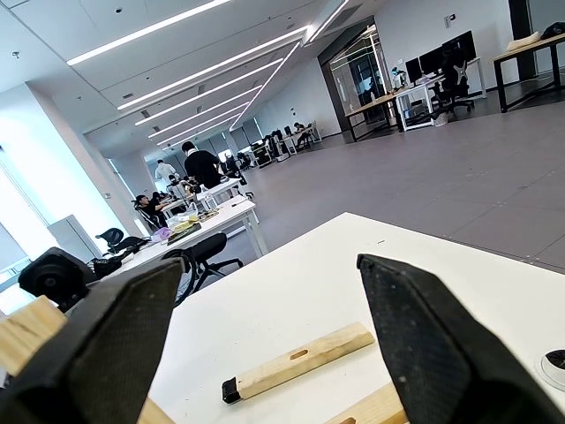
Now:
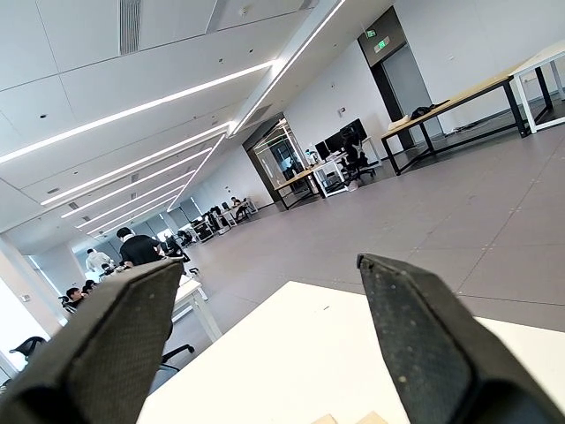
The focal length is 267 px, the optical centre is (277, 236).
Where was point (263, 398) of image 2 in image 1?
[304, 311]
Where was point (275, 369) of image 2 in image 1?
[319, 289]
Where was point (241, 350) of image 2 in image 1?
[288, 267]
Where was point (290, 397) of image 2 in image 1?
[330, 315]
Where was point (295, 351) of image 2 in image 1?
[341, 277]
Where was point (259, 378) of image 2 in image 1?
[303, 293]
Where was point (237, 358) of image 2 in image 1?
[283, 273]
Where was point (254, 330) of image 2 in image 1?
[303, 252]
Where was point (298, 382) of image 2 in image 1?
[340, 305]
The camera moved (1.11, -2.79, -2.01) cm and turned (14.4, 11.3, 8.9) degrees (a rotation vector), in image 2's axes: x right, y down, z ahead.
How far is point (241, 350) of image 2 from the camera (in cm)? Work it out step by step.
Match in image 1: (288, 267)
Lens distortion: small
With the camera's turn undone = (288, 267) rotated by (-14.4, -11.3, -8.9) degrees = (245, 341)
Shift in y = 341 - 350 = -9 px, too small to triangulate
Estimated depth ≈ 66.8 cm
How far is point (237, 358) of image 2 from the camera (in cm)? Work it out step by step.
Match in image 1: (283, 273)
Lens distortion: small
With the camera's turn undone = (283, 273) rotated by (-14.4, -11.3, -8.9) degrees = (240, 349)
Shift in y = 349 - 358 = -9 px, too small to triangulate
Estimated depth ≈ 64.8 cm
